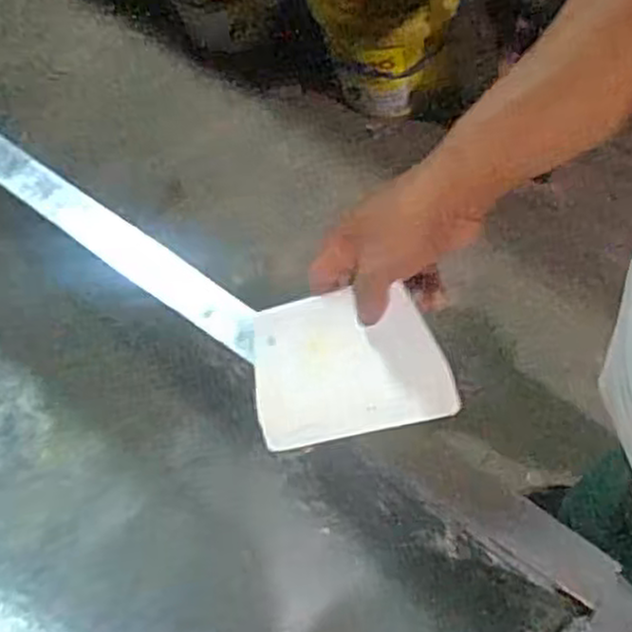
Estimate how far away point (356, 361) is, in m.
0.538
